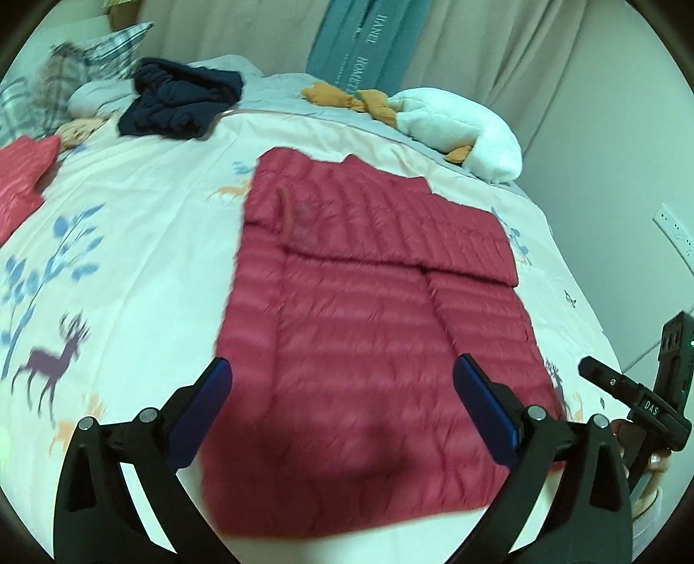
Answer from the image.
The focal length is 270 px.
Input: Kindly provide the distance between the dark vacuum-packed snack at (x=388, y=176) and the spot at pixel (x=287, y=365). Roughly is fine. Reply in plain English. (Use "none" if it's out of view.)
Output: none
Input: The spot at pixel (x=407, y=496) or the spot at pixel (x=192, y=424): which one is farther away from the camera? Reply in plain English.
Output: The spot at pixel (x=407, y=496) lies farther out.
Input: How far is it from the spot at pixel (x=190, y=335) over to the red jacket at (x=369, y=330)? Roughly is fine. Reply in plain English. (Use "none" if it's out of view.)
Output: The distance is about 157 millimetres.
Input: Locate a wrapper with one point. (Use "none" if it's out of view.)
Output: none
